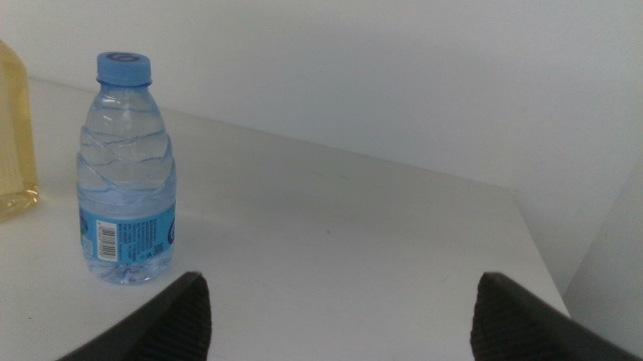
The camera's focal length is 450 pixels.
the bottle near (124, 159) max extent (centimeters):
17
